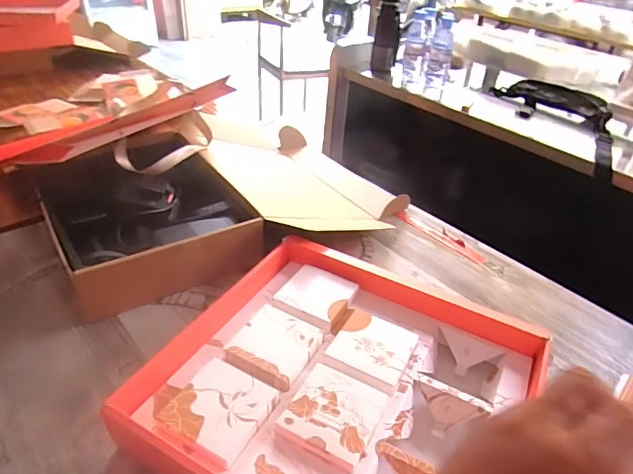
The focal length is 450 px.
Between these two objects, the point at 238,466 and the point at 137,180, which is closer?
the point at 238,466

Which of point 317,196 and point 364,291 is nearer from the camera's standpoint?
point 364,291

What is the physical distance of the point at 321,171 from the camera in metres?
1.02

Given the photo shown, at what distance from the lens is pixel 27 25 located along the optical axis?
4.251ft

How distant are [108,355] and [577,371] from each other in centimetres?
51.4

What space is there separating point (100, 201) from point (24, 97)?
665mm

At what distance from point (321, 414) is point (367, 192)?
1.966 ft

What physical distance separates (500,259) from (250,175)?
0.57 m

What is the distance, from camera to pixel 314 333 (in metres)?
0.54

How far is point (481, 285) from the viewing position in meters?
0.70

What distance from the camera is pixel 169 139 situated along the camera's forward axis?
3.013 ft

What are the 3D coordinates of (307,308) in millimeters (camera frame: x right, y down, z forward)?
(-11, 90, 564)

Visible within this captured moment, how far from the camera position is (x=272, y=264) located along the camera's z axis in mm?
641

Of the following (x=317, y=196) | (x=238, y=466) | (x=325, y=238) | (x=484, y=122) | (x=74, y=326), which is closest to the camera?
(x=238, y=466)

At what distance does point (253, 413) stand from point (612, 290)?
1217 mm

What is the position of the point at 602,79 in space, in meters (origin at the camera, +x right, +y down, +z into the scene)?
(0.988, -0.544, 1.495)

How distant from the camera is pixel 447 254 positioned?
2.510 feet

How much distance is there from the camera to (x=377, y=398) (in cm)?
46.9

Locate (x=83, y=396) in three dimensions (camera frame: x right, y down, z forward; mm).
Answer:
(-258, 178, 510)

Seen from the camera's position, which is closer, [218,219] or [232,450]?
[232,450]

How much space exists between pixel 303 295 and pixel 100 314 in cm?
26.4

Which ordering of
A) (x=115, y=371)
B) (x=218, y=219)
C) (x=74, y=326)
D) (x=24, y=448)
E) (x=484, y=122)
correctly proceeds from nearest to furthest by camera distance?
1. (x=24, y=448)
2. (x=115, y=371)
3. (x=74, y=326)
4. (x=218, y=219)
5. (x=484, y=122)

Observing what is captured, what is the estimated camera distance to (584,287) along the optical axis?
4.427ft
